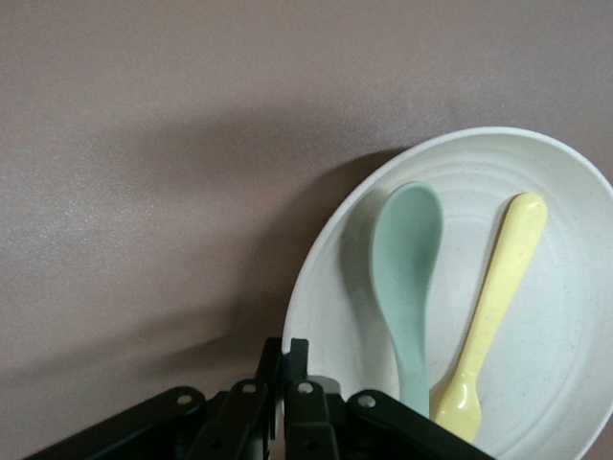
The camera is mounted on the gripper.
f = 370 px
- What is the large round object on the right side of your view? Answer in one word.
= Plate
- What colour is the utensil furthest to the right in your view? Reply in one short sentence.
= It is pale yellow.
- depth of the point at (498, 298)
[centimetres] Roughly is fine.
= 19
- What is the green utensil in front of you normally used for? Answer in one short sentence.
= It is normally used for scooping up and eating food.
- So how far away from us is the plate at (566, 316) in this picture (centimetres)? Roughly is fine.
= 20
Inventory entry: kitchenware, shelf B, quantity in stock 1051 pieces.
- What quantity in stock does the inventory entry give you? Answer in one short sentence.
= The entry gives a quantity of 1051 pieces.
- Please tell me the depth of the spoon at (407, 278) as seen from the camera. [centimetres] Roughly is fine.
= 16
